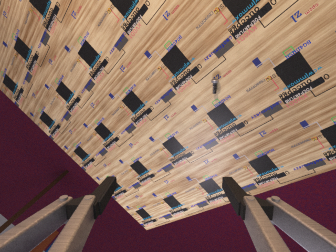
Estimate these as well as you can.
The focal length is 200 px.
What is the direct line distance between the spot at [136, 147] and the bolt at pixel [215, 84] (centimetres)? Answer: 28.2 centimetres or so.
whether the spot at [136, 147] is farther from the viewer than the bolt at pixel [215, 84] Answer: yes
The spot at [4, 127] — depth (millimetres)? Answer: 2064 millimetres.
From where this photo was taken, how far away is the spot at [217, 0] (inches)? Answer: 12.9 inches or so.
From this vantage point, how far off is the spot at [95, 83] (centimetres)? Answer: I'd estimate 49.4 centimetres.
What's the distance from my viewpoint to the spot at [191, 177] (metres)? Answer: I'd estimate 0.535 metres.
